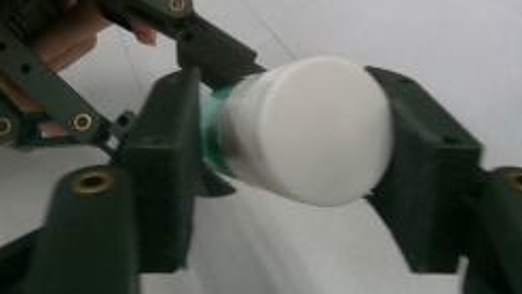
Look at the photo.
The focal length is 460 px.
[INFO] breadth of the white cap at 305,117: 3.5 centimetres.
